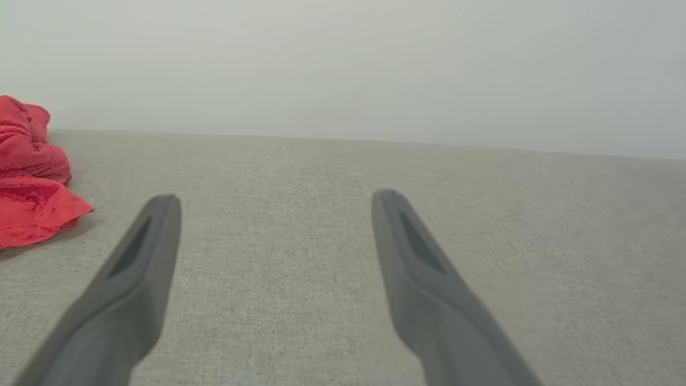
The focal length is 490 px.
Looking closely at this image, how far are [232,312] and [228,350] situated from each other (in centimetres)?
2.6

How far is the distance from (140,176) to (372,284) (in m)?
0.212

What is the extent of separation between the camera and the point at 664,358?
27.5cm

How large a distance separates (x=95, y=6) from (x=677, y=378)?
0.674 m

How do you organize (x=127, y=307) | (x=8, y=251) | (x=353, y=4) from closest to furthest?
(x=127, y=307)
(x=8, y=251)
(x=353, y=4)

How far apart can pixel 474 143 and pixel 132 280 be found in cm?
69.4

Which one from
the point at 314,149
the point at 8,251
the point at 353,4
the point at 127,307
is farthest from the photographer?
the point at 353,4

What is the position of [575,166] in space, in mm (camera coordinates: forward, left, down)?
(487, -226, -26)

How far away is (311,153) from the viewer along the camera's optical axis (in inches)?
17.81

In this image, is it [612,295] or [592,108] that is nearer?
[612,295]

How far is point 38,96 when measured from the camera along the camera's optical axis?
2.080 ft

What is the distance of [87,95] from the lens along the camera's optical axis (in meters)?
0.640

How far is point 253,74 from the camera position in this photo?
0.648 meters

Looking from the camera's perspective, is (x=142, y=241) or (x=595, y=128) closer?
(x=142, y=241)

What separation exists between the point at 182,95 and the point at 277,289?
45.6 cm

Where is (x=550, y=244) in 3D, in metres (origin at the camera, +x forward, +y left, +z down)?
(0.352, -0.145, 0.036)

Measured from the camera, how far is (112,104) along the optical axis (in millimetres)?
650

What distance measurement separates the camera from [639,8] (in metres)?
0.650

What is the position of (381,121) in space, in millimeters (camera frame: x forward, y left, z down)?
(698, -56, -104)

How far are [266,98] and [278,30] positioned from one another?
0.095 metres

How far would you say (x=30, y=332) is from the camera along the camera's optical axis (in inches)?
9.36

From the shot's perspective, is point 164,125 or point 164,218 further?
point 164,125

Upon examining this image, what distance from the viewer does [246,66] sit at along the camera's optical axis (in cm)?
64.1
